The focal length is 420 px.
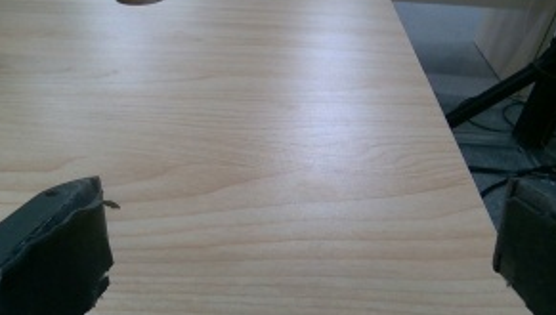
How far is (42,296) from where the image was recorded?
0.065m

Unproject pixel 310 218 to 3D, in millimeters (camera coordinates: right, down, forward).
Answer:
(14, 27, 181)

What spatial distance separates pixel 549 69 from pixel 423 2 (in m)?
0.518

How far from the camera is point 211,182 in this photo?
7.77 inches

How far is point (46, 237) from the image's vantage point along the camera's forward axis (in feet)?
0.221

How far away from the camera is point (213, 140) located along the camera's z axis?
22.4 cm

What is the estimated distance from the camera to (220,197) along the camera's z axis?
18.9cm

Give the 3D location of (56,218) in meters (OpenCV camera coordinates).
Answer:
(-0.039, 0.011, 0.071)

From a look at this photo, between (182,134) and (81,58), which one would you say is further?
(81,58)

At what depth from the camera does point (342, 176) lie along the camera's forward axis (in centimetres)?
20.4

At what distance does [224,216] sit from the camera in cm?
18.0

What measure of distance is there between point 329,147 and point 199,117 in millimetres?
78

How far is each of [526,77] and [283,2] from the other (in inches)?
40.35

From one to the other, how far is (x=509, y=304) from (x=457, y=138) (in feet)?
4.126

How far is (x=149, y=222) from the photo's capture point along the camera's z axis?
17.5 centimetres

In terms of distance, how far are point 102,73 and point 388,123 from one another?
192 millimetres

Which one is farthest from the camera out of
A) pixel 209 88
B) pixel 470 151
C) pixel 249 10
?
pixel 470 151

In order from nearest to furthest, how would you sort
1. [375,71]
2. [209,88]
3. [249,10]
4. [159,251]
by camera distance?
[159,251] < [209,88] < [375,71] < [249,10]

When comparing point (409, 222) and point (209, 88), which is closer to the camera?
point (409, 222)

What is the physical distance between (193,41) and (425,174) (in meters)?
0.211

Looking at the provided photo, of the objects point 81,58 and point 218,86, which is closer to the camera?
point 218,86

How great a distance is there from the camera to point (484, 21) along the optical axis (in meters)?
1.881

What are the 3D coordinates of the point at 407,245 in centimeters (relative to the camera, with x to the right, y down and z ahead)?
(5.3, 3.6, 17.1)
